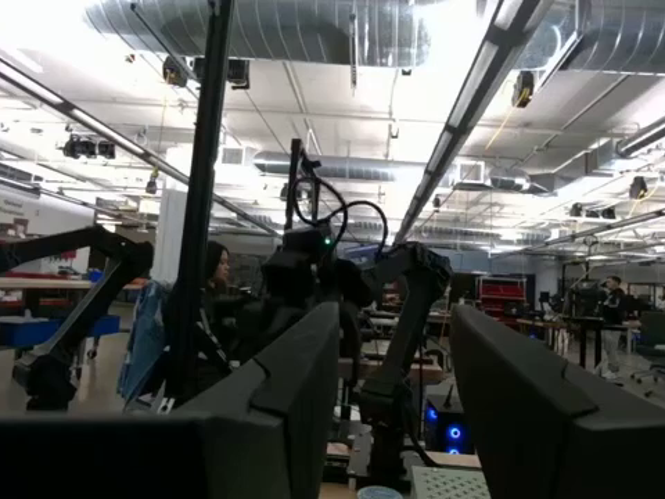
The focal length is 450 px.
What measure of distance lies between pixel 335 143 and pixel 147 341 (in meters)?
3.039

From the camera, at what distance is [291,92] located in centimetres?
377.3

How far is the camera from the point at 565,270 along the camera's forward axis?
17.415ft

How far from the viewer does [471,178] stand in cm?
507.9

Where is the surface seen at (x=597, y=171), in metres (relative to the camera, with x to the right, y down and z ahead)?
(2.721, -0.802, 4.419)

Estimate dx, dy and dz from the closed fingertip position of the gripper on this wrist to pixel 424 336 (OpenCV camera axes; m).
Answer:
(0.152, 0.139, 0.701)

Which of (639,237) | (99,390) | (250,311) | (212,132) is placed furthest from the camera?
(639,237)

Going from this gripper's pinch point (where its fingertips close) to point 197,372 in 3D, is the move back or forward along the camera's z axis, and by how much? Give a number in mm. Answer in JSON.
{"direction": "forward", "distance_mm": 691}

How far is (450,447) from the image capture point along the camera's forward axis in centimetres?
254.6

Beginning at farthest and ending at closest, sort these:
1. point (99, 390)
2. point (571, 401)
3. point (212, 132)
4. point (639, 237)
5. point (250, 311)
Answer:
point (639, 237), point (99, 390), point (212, 132), point (250, 311), point (571, 401)

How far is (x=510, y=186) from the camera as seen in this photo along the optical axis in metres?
5.116

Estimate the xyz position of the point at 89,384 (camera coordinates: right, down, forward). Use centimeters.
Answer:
(-203.4, 113.5, 388.3)

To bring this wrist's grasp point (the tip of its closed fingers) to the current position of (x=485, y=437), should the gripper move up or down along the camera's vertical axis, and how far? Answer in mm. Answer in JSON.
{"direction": "down", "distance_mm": 18}

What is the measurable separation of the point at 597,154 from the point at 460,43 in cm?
282.7

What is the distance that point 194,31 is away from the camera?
8.342 ft

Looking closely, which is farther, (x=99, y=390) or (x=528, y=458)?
(x=99, y=390)

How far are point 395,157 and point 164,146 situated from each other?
2.616 meters

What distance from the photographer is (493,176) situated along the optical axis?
16.701 ft

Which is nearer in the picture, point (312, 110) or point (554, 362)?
point (554, 362)

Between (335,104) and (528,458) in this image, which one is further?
(335,104)

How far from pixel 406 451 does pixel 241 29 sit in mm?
2340

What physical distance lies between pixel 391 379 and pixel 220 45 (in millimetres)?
660

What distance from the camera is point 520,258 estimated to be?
214.46 inches

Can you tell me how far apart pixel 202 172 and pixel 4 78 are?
377.7cm

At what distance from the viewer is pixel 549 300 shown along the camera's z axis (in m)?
5.334

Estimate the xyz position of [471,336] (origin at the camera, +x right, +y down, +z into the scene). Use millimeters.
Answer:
(28, 17, 89)

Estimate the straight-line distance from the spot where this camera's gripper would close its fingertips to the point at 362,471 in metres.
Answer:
0.698
